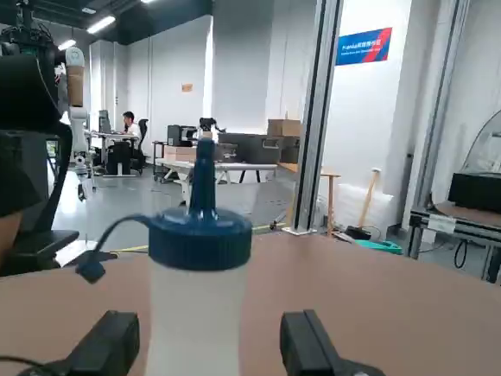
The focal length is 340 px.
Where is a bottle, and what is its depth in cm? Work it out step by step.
Position in the image: (193, 346)
Edges: (151, 275), (245, 280)
Span in the image = sqrt((245 - 151)**2 + (280 - 275)**2) = 94 px
Physical span ~ 4.8 cm
Distance = focal length * physical span / span in the image = 340 * 4.8 / 94 = 17.4 cm
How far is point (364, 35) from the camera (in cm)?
337.8
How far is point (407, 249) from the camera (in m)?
1.208
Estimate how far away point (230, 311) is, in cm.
16.9
